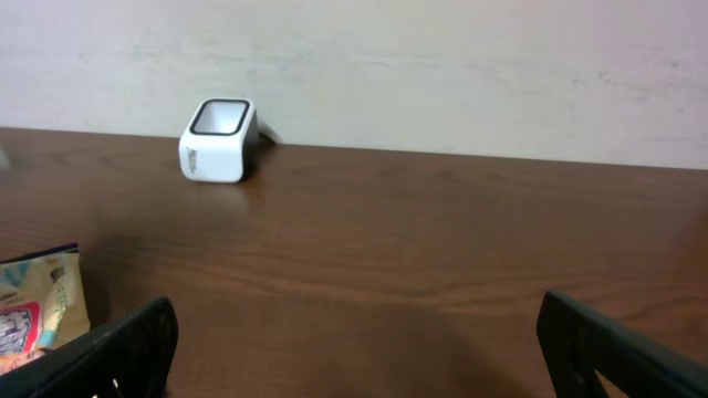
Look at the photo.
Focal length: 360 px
### Imagine someone sliding the snack bag @ x=42, y=304 over to the small white barcode scanner. Right or left, in the image?
Right.

### Answer farther or closer: relative to the camera, which way must the snack bag @ x=42, y=304 move to reach the small white barcode scanner?
Farther.

### Going by the picture alone, is the snack bag @ x=42, y=304 up or down from the small white barcode scanner? One word.
Down.

